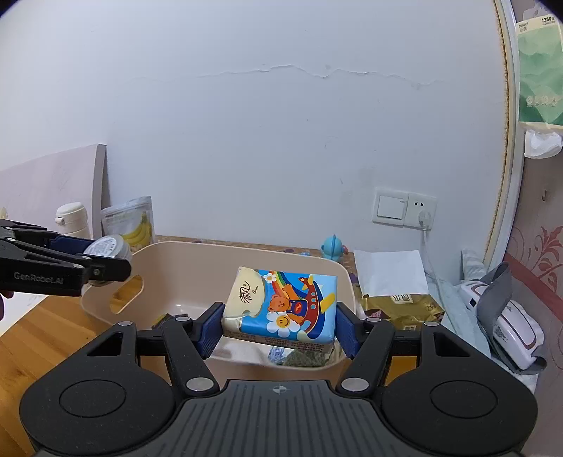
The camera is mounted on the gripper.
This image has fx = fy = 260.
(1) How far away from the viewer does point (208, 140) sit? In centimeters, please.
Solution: 60.6 centimeters
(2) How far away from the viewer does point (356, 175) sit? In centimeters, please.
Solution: 59.5 centimeters
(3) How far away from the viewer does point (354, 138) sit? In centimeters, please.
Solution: 56.2 centimeters
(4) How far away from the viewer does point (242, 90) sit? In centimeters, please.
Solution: 54.7 centimeters
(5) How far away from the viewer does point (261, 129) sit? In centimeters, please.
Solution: 58.2 centimeters
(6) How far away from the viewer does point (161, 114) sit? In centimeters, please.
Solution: 58.8 centimeters
